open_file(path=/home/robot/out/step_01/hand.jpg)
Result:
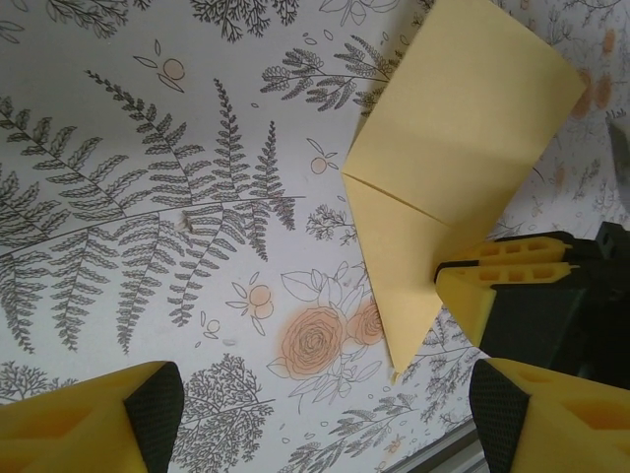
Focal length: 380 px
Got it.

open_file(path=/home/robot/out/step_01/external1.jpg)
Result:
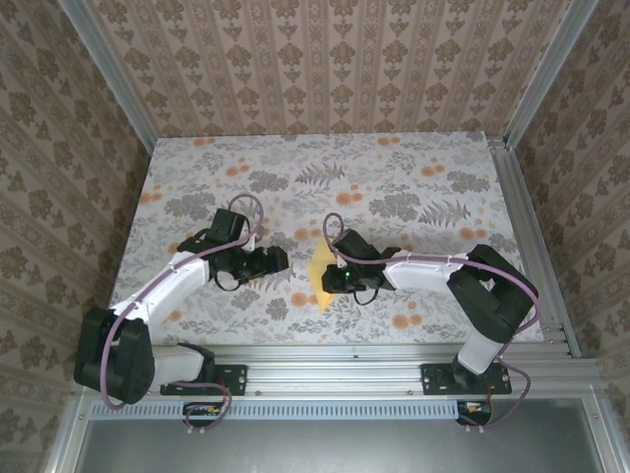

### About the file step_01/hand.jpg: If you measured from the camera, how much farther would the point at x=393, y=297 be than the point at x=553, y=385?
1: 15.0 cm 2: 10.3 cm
1

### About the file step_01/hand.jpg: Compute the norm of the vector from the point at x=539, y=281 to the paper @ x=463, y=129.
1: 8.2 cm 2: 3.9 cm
1

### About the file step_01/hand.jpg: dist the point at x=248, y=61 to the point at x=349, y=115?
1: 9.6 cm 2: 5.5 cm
2

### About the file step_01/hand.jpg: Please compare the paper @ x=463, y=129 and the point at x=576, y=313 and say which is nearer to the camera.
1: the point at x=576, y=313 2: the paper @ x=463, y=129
1

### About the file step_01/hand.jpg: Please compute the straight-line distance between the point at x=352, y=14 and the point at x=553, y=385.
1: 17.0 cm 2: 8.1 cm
1

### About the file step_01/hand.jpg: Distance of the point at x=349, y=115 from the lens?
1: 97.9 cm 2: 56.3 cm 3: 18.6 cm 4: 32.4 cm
3

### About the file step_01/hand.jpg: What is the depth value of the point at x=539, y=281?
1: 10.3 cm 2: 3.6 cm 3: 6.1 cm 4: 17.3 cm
4

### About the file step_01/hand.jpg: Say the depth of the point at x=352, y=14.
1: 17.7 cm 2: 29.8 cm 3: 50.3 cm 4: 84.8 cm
1

